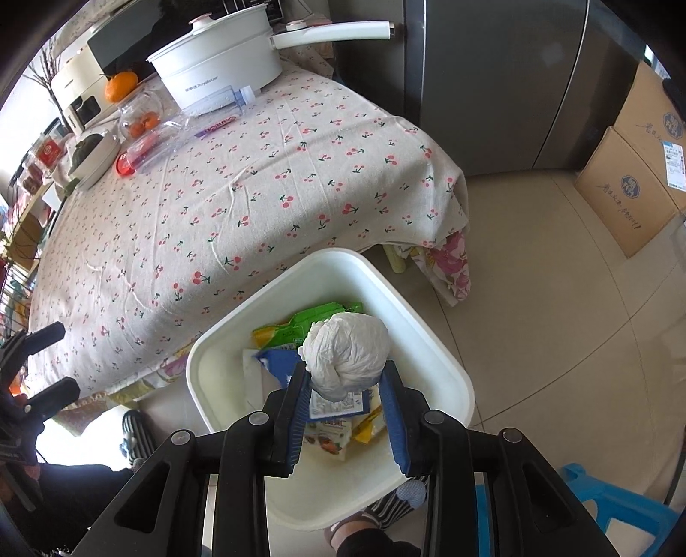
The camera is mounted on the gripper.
Query: Find the distance between the bin near (455,386) and the camera.
Result: 212 mm.
Query: If I'm looking through this camera, how far away is point (536,116)?
Result: 379 mm.
Query: I'd like to know which is nearer the camera: point (142,267) or point (258,369).
Result: Point (142,267).
Query: Quick one: depth of point (243,400)?
Result: 288 mm.
Query: What depth does the camera see point (526,183) at?
Result: 596 mm.
Query: Which has more distance from the camera: point (173,398) or point (211,311)?
Result: Point (173,398).
Query: How far are the bin near (455,386) and point (211,311) from each other?
Result: 247 mm.
